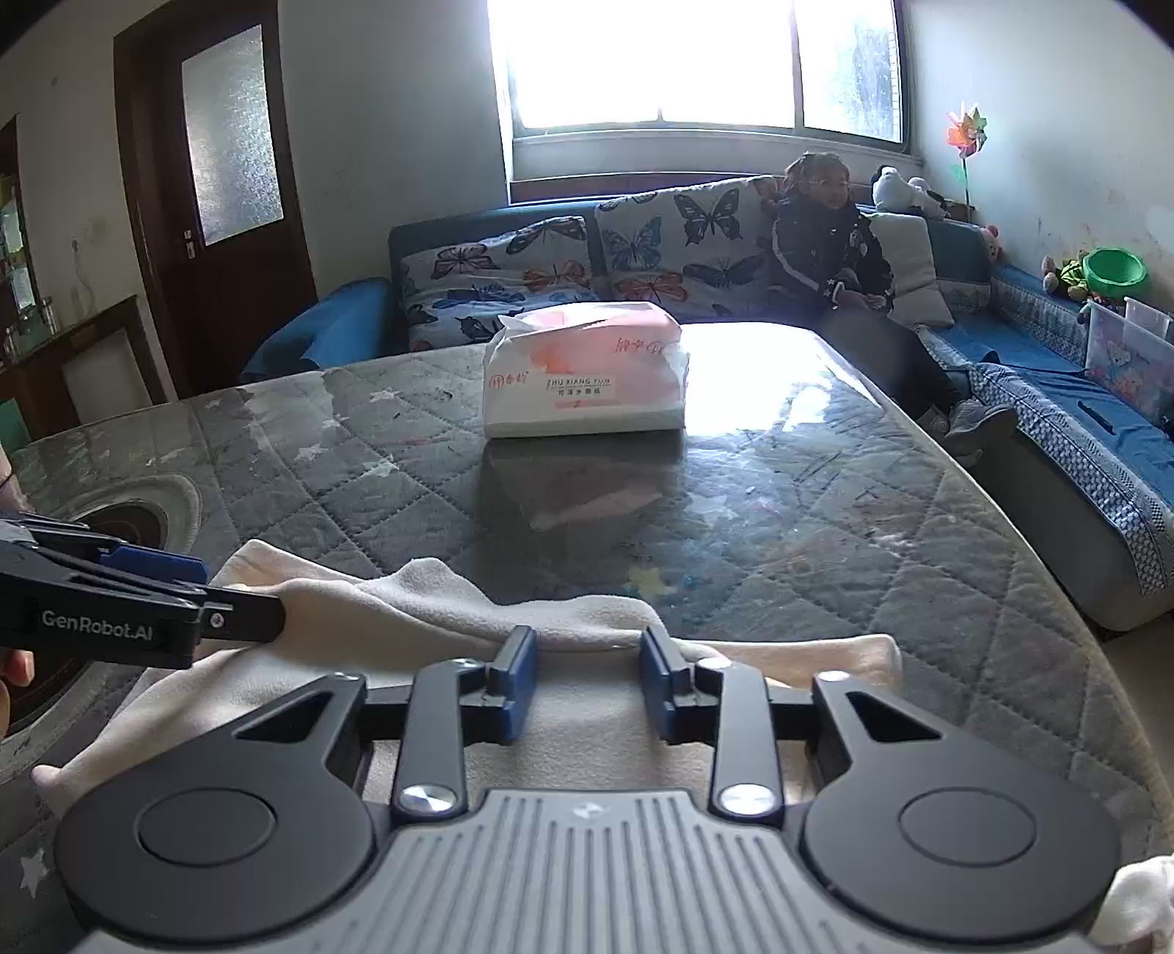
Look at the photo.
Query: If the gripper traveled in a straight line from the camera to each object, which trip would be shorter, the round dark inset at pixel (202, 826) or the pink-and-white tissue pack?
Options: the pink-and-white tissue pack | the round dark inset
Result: the round dark inset
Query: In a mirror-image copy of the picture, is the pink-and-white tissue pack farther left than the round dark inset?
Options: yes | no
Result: yes
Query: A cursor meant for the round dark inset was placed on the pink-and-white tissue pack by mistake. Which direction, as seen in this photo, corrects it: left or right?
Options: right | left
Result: left
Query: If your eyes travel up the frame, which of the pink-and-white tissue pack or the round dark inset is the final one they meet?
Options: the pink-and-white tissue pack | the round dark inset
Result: the pink-and-white tissue pack
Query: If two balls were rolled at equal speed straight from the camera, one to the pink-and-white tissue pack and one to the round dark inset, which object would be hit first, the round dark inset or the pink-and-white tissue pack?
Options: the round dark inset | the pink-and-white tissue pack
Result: the round dark inset
